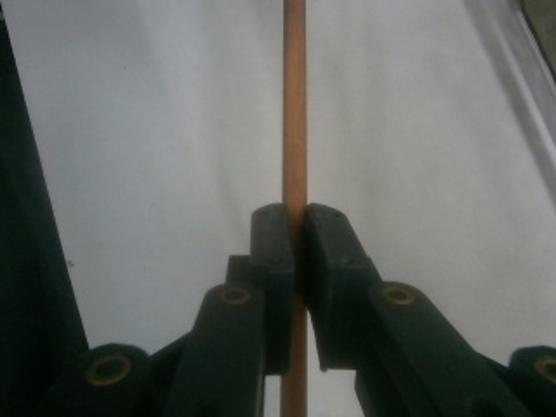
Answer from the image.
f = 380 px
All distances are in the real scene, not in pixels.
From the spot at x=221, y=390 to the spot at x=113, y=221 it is 13.7 cm.
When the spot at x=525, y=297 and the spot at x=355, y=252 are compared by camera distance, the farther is the spot at x=525, y=297.
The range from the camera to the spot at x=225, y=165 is 17.1 cm.
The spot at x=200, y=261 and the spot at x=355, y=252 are 10.5 cm apart.
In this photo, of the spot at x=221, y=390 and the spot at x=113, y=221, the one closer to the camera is the spot at x=221, y=390.
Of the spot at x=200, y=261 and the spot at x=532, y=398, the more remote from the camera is the spot at x=200, y=261.
